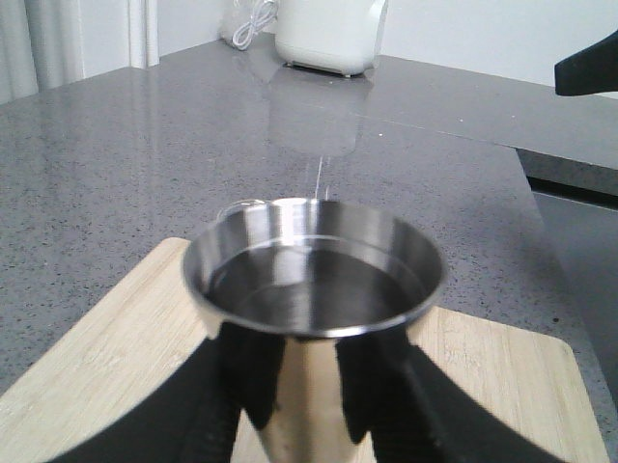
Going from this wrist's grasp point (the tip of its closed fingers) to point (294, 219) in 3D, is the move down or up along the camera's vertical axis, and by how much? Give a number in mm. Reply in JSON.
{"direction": "up", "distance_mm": 31}

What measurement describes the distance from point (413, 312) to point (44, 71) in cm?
70.3

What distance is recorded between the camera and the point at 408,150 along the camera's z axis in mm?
635

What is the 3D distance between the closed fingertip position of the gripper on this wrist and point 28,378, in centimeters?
17.6

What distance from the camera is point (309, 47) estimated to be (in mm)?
924

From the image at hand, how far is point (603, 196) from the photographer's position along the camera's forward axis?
718 millimetres

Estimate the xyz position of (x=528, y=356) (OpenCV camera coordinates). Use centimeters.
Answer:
(13.0, 8.6, 28.6)

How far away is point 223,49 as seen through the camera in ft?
3.359

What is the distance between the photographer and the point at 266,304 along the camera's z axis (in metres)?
0.107

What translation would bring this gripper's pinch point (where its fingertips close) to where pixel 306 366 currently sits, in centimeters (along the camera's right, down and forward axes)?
(0.0, -1.0, -4.6)

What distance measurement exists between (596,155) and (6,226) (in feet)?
2.516

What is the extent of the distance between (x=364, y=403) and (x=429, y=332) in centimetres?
22.0

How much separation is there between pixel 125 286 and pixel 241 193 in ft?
0.612

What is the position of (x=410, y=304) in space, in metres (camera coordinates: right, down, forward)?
(0.020, 0.018, 0.094)

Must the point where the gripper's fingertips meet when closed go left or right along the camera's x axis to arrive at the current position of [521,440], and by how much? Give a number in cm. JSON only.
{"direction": "right", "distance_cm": 3.1}

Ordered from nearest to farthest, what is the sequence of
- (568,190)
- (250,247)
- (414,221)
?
(250,247) → (414,221) → (568,190)

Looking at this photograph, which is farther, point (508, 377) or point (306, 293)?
point (508, 377)

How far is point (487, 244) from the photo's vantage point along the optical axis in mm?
438

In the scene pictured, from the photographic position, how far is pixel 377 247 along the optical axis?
103 millimetres

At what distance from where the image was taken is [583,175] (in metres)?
0.704

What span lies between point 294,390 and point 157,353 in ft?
0.642

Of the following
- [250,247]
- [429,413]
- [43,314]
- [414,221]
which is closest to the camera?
[429,413]

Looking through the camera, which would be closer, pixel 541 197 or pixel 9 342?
pixel 9 342

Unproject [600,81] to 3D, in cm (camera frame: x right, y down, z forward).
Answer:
(18.6, -8.4, 30.8)

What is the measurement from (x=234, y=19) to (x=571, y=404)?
995 millimetres

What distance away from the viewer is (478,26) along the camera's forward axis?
1.135 metres
